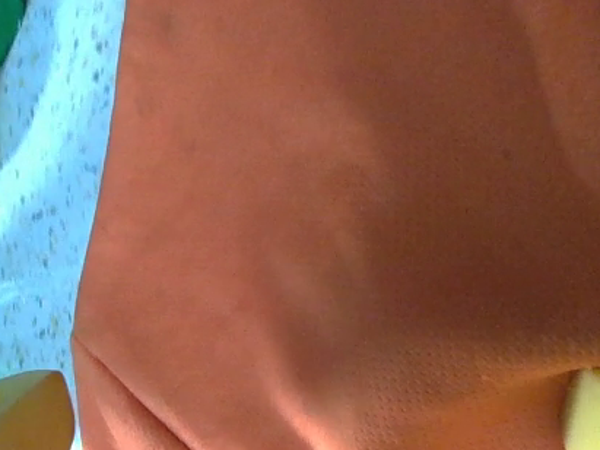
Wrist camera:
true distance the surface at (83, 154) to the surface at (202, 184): 6 cm.
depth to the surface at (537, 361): 9 cm.
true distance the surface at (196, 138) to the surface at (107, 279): 5 cm.
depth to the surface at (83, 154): 17 cm.
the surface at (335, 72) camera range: 11 cm.
